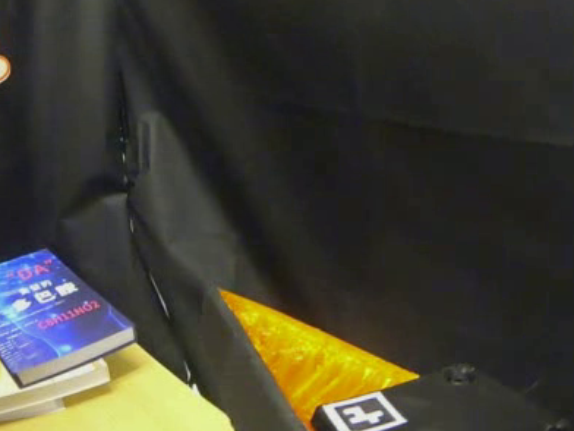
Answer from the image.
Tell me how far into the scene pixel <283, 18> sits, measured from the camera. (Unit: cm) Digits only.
58.8

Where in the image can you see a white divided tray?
Not in view

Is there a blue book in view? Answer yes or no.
Yes

